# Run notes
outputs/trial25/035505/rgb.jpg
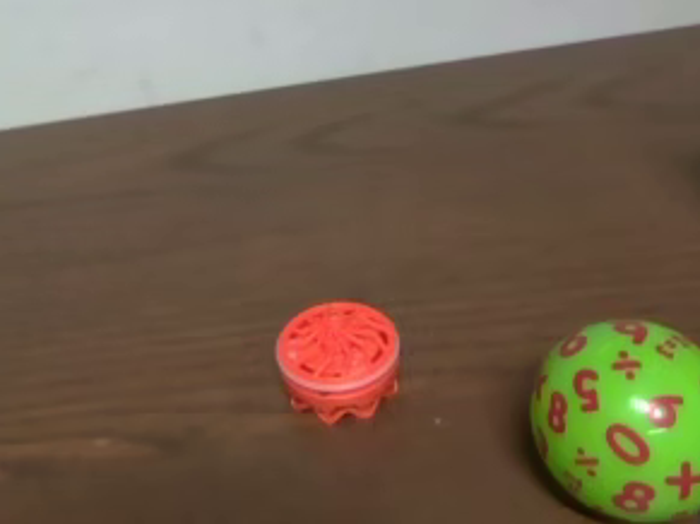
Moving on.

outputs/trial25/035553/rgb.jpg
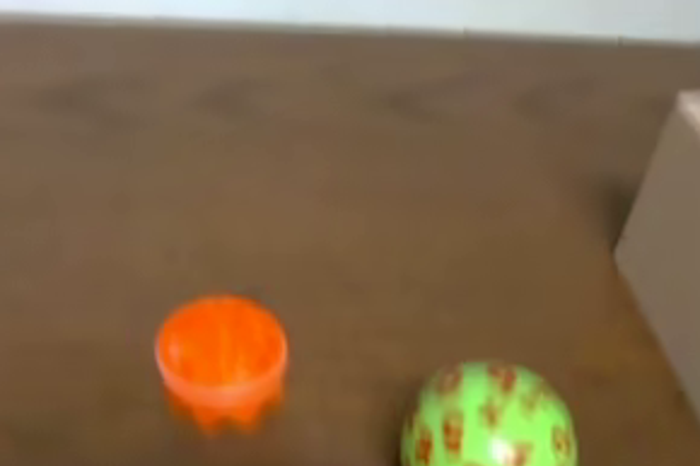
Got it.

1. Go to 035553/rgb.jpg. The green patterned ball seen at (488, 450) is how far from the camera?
Maybe 0.265 m.
